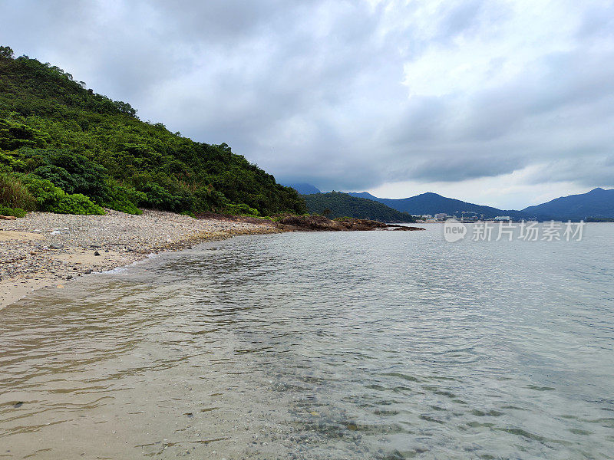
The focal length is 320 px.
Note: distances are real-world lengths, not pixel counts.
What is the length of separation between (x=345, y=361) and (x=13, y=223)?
2263 centimetres

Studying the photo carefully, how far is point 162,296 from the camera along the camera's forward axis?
9344 mm

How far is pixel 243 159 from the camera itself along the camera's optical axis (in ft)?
255

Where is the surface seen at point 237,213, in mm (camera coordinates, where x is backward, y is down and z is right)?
(-56156, -2894, -12180)

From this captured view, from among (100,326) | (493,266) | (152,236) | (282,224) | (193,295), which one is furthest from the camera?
(282,224)

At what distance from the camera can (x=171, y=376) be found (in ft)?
15.3

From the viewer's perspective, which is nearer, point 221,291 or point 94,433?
point 94,433

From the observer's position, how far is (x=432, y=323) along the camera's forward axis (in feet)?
25.6

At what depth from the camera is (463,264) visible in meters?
19.4

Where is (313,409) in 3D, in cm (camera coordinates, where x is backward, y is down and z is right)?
(-405, 227, 8)

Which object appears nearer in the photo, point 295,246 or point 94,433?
point 94,433

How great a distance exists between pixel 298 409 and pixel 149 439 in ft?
5.55

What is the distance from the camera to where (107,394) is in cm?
406

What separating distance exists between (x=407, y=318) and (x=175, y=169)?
180 ft

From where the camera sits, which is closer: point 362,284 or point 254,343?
point 254,343

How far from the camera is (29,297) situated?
838 cm

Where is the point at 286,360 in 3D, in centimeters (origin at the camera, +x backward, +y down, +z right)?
(-554, 226, -35)

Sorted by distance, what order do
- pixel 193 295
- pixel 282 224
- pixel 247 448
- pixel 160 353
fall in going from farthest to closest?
pixel 282 224, pixel 193 295, pixel 160 353, pixel 247 448

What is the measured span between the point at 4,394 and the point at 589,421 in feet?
23.8

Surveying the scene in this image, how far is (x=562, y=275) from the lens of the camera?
15734mm

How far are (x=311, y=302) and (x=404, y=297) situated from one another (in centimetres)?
320

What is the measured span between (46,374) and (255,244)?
24.1 metres

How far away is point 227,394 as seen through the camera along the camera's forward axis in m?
4.27
